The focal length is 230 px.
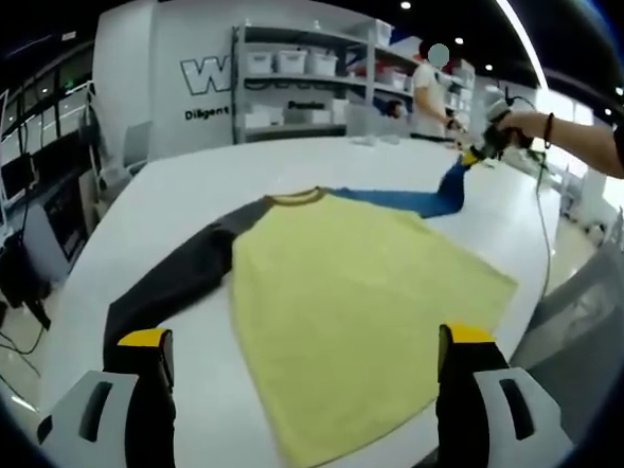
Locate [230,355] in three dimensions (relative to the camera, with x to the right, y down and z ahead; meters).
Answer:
(-0.075, 0.114, 0.178)

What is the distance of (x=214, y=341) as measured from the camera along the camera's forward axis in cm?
18.8

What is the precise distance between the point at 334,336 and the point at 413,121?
191.9cm

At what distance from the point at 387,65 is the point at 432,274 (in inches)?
144.46

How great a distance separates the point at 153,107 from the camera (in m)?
1.702

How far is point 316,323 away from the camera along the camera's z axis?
0.705ft

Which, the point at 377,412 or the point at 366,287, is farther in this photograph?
the point at 366,287

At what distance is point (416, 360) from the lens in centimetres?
17.3

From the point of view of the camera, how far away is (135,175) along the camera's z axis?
55.12 inches

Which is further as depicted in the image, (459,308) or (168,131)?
(168,131)

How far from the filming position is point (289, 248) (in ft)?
1.040

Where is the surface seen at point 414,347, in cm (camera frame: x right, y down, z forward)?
(10.1, 11.2, 18.4)

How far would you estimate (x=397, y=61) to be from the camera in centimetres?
240.7

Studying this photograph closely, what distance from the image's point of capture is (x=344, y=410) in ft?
0.453

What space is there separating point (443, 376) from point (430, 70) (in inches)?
82.62

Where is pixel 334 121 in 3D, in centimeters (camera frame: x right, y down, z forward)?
(25.9, -127.9, 232.8)

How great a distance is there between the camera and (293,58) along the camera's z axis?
5.622ft

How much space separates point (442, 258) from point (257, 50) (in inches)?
112.42

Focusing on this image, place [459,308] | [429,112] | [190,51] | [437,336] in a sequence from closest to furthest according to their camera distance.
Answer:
[437,336] < [459,308] < [429,112] < [190,51]

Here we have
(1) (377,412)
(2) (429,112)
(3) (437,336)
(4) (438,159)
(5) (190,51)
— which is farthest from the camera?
(5) (190,51)

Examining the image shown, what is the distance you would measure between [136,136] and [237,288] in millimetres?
2167

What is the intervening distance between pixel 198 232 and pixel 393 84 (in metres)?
3.120

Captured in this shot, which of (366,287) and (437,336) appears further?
(366,287)
